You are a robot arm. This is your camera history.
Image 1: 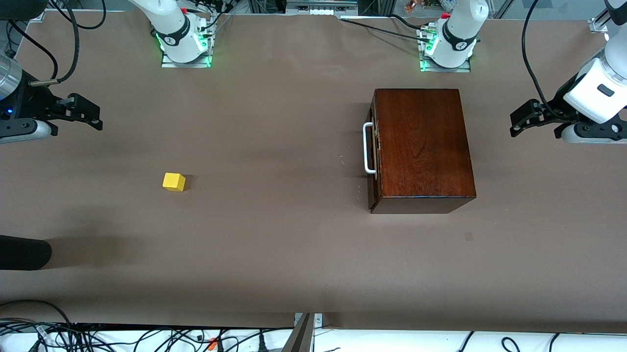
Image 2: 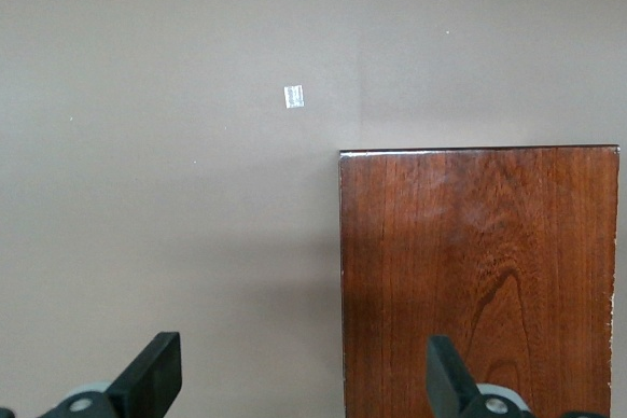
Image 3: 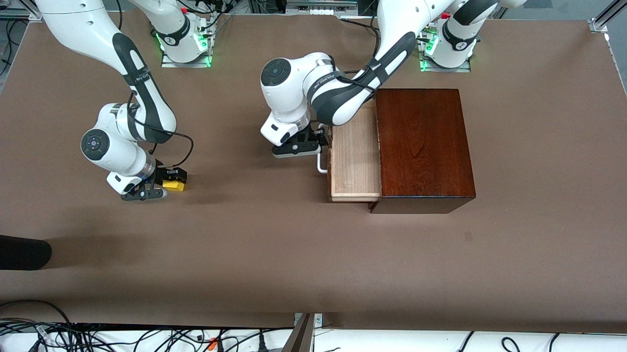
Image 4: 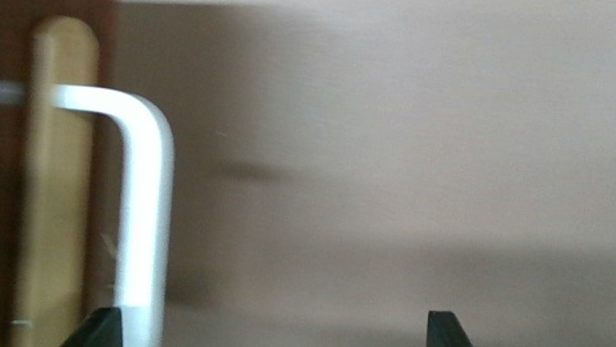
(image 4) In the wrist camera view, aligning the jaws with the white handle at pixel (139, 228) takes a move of 3.9 cm to the left and 3.4 cm up.
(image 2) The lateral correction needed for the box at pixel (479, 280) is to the right.
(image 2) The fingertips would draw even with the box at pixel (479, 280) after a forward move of 22.1 cm.
